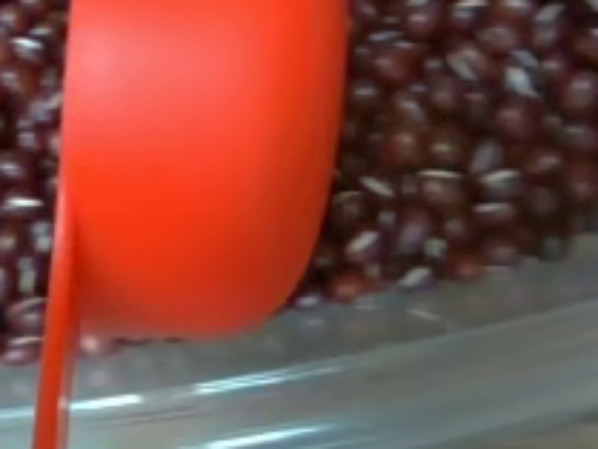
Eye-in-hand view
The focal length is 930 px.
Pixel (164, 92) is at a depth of 0.10 meters.
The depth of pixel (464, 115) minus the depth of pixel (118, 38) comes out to 0.05 meters.
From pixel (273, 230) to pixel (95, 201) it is 0.02 meters.
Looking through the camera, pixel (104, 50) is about 0.10 meters away.
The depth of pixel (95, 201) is 0.10 meters.
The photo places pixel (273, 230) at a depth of 0.11 meters.
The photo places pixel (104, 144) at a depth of 0.10 meters.
